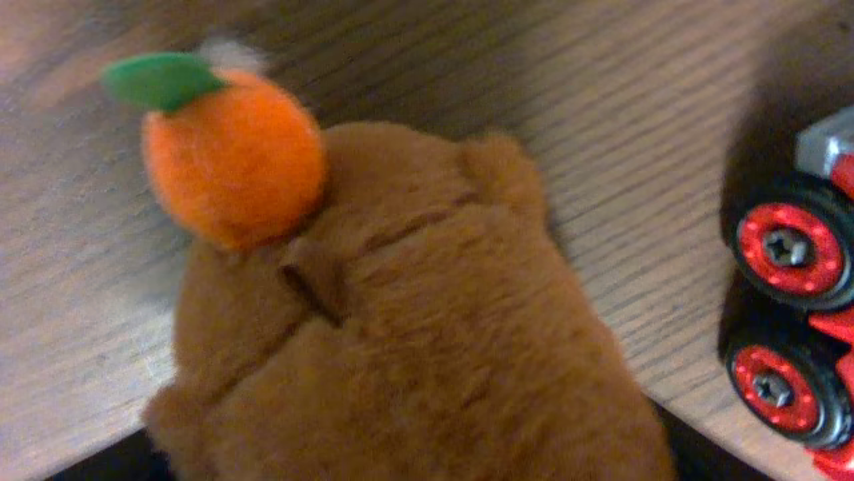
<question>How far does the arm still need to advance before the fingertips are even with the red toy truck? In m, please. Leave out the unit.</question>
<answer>0.022</answer>
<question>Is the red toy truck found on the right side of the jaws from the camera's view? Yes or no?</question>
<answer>yes</answer>
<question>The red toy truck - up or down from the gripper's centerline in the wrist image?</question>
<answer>up</answer>
